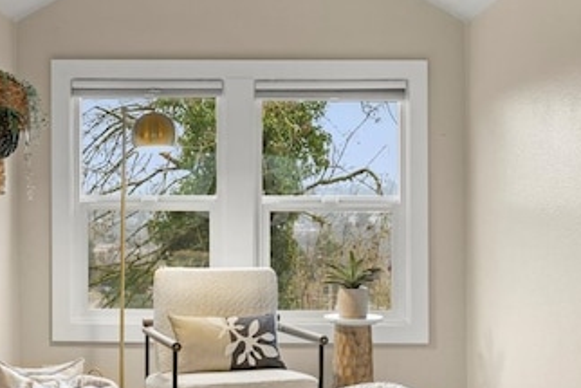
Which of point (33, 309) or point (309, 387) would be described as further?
point (33, 309)

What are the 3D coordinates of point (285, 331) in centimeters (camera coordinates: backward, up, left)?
(-407, -66, 2)

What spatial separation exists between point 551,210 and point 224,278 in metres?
1.60

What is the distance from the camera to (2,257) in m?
4.02

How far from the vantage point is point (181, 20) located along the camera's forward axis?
440cm

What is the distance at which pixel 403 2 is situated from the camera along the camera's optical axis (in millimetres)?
4494

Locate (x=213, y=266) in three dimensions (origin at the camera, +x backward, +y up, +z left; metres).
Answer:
(-4.46, -0.38, 0.41)

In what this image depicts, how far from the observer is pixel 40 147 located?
4.33 metres

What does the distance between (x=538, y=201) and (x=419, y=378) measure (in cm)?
147

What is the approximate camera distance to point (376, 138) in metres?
4.56

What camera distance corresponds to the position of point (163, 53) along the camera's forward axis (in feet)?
14.4

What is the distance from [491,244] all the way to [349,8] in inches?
56.4

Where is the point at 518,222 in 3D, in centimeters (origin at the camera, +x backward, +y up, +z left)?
(-361, -12, -95)

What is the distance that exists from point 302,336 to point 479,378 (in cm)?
97

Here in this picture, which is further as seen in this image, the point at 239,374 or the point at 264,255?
the point at 264,255

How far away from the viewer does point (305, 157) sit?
4.54 m

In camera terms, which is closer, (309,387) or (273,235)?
(309,387)

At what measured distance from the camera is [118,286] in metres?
4.47

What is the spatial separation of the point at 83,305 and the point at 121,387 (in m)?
0.50

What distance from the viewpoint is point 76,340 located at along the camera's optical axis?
14.3 feet

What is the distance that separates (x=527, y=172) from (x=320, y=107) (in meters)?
1.35
